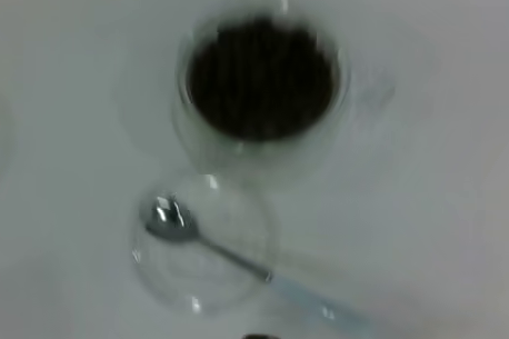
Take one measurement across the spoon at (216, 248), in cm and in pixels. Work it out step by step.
Actual size ≈ 14.2 cm
Edges: (144, 203), (346, 331)
Size in the image = √((346 − 144)² + (331 − 203)²) = 239 px
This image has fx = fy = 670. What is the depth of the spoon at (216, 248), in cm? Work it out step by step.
Distance from the camera = focal length × actual size ÷ size in the image = 670 × 14.2 ÷ 239 = 39.8 cm
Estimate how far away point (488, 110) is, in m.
0.42
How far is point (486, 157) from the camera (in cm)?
41.2
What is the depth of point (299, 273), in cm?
40.2
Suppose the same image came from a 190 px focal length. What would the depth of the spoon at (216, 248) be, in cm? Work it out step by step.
Distance from the camera = focal length × actual size ÷ size in the image = 190 × 14.2 ÷ 239 = 11.3 cm
